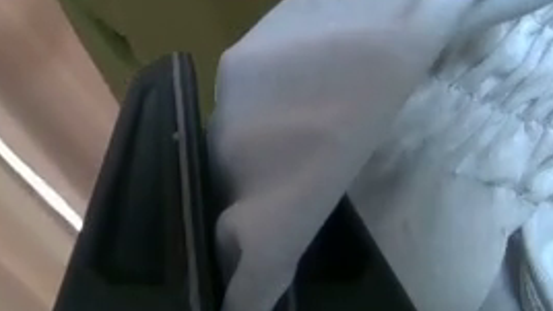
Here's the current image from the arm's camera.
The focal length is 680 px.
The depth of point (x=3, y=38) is 71 cm.
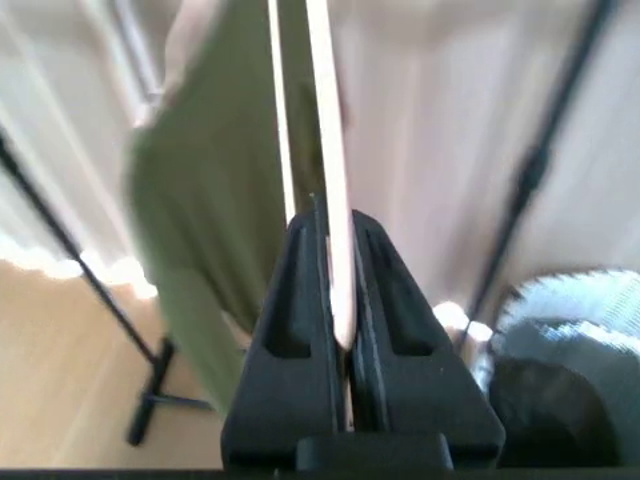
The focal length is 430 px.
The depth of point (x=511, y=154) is 86 cm.
